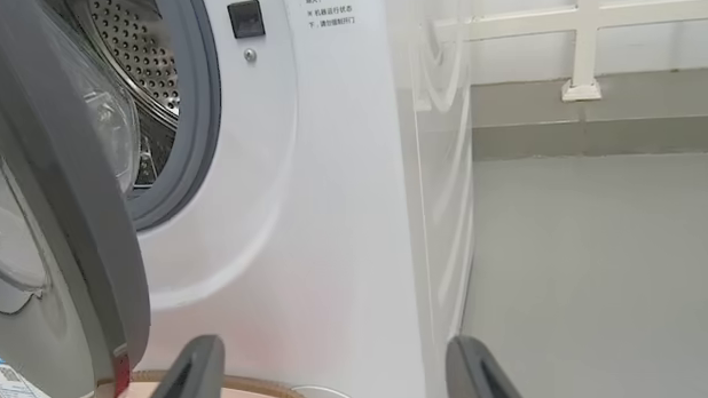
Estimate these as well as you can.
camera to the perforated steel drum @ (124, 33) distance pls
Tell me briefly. Looking through the camera, the perforated steel drum @ (124, 33) is about 72.9 centimetres away.
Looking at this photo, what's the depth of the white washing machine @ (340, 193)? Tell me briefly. The z-distance from the camera to the white washing machine @ (340, 193) is 39.6 centimetres.
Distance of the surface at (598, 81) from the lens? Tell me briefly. Relative to the camera, the surface at (598, 81) sits at a depth of 120.8 centimetres.
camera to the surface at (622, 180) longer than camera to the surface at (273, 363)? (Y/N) Y
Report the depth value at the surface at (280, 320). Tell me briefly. The camera sees the surface at (280, 320) at a depth of 47.4 centimetres.
